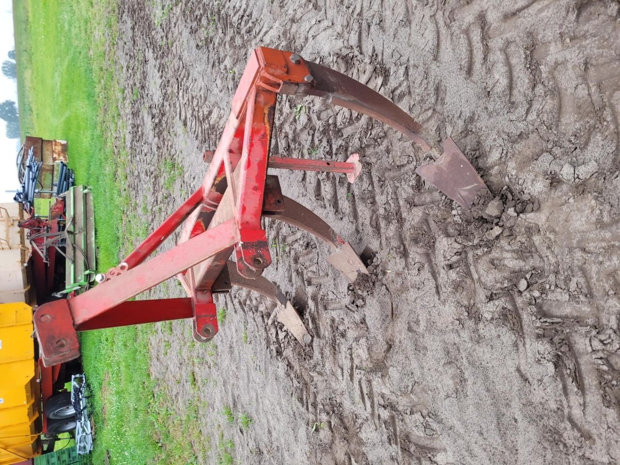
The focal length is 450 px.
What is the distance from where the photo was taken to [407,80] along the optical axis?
231 centimetres

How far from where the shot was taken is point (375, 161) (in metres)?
2.51

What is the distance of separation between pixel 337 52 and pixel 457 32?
92 centimetres

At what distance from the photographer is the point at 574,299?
64.8 inches

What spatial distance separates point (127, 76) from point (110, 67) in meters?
0.84

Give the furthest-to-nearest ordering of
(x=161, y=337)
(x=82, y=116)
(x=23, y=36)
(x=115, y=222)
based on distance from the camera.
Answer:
1. (x=23, y=36)
2. (x=82, y=116)
3. (x=115, y=222)
4. (x=161, y=337)

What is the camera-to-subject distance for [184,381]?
4.55 m

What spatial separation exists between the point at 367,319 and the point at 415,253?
503 millimetres

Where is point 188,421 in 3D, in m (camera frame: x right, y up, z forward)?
(-1.16, -1.81, 4.36)

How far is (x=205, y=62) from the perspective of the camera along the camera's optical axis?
437 cm

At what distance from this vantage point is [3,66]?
50.4ft

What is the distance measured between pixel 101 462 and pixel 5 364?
1.85 metres

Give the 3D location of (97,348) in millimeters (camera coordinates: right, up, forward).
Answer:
(-3179, -1740, 6785)

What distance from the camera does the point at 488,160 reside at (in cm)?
195

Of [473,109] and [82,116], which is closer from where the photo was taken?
[473,109]

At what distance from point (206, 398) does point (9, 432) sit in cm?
293

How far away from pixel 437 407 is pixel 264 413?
163 centimetres

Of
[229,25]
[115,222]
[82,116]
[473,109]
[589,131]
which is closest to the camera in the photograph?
[589,131]

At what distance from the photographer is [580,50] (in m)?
1.65

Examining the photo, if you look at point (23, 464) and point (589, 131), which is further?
point (23, 464)

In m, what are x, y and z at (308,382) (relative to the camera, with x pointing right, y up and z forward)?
(-0.01, -0.96, 2.91)

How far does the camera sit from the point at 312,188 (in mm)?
3021

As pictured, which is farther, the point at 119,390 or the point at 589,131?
the point at 119,390
